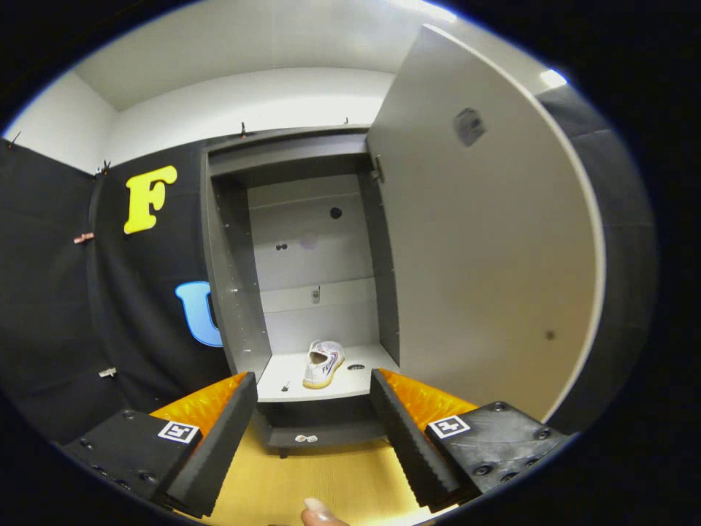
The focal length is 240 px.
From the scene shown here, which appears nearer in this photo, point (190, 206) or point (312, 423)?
point (312, 423)

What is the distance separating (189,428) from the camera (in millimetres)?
55

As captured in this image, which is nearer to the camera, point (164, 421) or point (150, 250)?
point (164, 421)

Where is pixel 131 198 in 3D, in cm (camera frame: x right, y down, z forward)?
(-96.6, -36.1, 69.9)

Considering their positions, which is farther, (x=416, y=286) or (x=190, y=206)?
(x=190, y=206)

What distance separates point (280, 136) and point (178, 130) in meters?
0.954

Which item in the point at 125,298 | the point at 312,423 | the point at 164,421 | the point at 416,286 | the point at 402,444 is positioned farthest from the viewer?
the point at 125,298

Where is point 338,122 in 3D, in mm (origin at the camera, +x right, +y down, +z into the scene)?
(-28, -814, 1013)

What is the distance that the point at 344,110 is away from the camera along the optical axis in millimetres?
1029

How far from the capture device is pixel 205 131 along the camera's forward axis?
852 millimetres

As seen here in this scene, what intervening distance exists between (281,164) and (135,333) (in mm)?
943

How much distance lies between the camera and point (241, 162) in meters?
0.445

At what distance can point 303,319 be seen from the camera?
0.690 m

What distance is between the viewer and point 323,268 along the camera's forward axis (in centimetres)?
70.0

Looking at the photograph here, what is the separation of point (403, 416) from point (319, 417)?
63.1 centimetres

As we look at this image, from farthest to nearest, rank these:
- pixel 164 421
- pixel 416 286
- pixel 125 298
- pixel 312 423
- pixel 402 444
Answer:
pixel 125 298, pixel 312 423, pixel 416 286, pixel 402 444, pixel 164 421

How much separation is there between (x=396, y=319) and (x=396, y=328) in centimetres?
2.7

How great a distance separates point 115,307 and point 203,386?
55.6cm

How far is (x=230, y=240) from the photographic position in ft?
1.619

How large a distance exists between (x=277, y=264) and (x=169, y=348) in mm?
610

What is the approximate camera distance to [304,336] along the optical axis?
69.0 centimetres

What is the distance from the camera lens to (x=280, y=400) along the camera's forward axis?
0.421 m

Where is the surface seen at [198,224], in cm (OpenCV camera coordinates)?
(-56.7, -17.6, 76.9)
